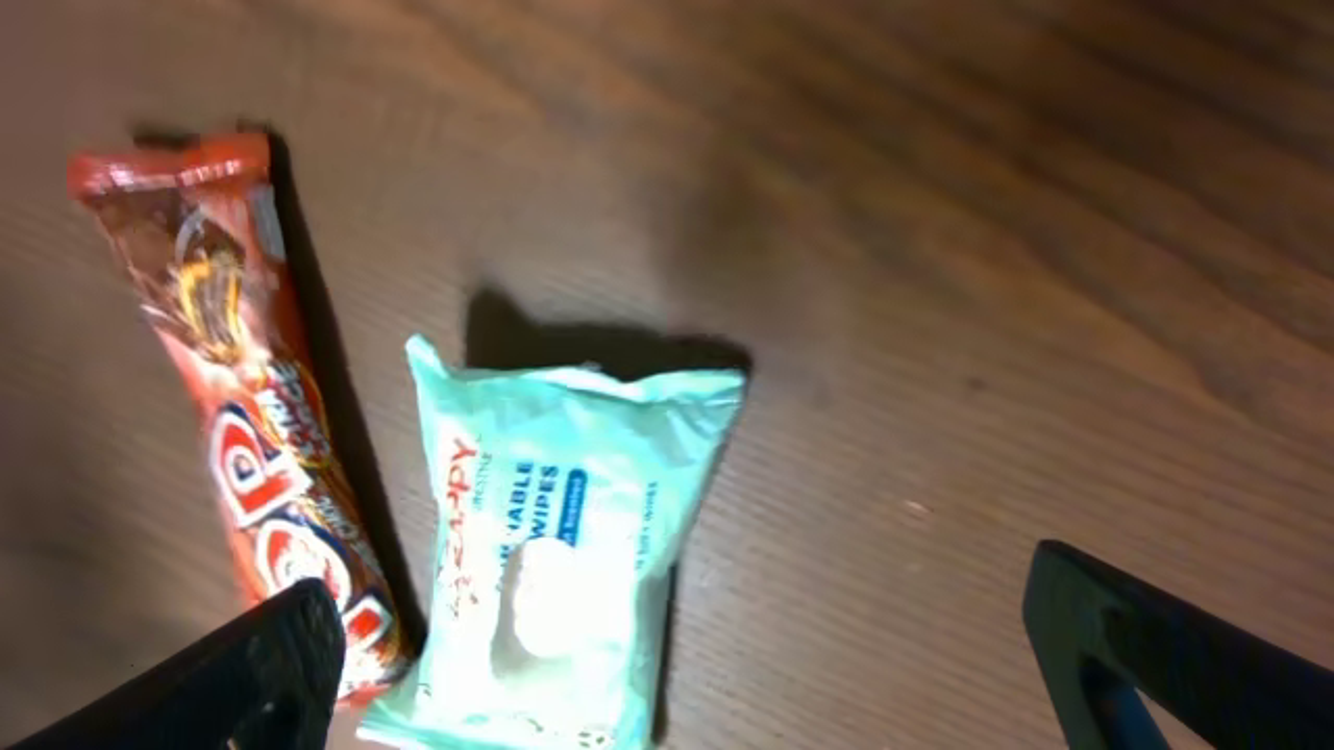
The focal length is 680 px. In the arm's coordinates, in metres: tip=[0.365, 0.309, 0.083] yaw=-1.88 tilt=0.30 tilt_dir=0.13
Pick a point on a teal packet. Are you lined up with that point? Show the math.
Teal packet: pixel (572, 455)
Where the gripper would land: (701, 467)
Error right in the image: about -0.031 m
Error up in the image: about 0.004 m
Image right, in the arm's axes = (cos(yaw), sin(yaw)) = (cos(-1.88), sin(-1.88)) = (-0.304, -0.953)
Image up, in the arm's axes = (-sin(yaw), cos(yaw)) = (0.953, -0.304)
Move = error right * image right + error up * image up = -0.031 * (-0.304, -0.953) + 0.004 * (0.953, -0.304) = (0.013, 0.028) m
Goal = tip + move = (0.365, 0.309) + (0.013, 0.028) = (0.378, 0.337) m
Length of the move = sqrt(0.013^2 + 0.028^2) = 0.031 m
Lined up (within 0.02 m)? 0.031 >= 0.02, so no
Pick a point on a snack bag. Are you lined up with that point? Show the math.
Snack bag: pixel (178, 201)
Where the gripper would land: (701, 467)
Error right in the image: about -0.138 m
Error up in the image: about 0.066 m
Image right, in the arm's axes = (cos(yaw), sin(yaw)) = (cos(-1.88), sin(-1.88)) = (-0.304, -0.953)
Image up, in the arm's axes = (-sin(yaw), cos(yaw)) = (0.953, -0.304)
Move = error right * image right + error up * image up = -0.138 * (-0.304, -0.953) + 0.066 * (0.953, -0.304) = (0.105, 0.111) m
Goal = tip + move = (0.365, 0.309) + (0.105, 0.111) = (0.470, 0.420) m
Length of the move = sqrt(0.105^2 + 0.111^2) = 0.153 m
Lined up (within 0.02 m)? 0.153 >= 0.02, so no
